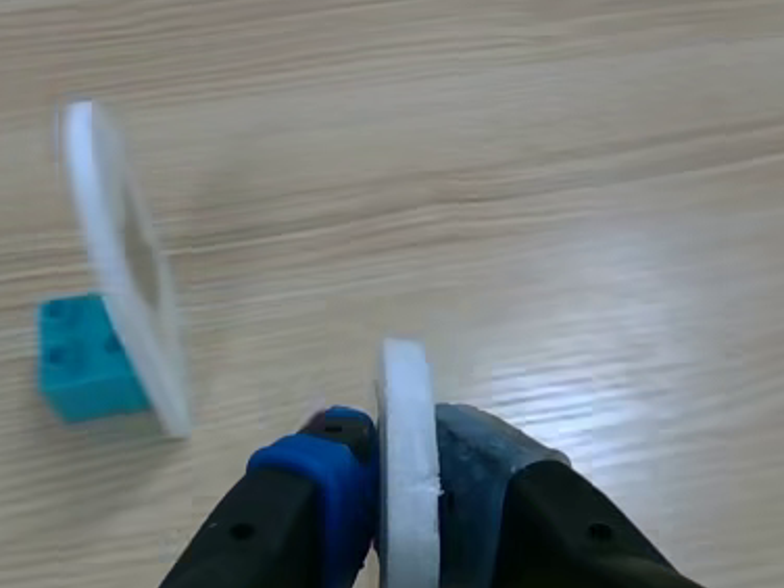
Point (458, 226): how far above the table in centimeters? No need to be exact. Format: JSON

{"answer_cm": 0}

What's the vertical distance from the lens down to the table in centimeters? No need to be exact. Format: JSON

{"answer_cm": 22}

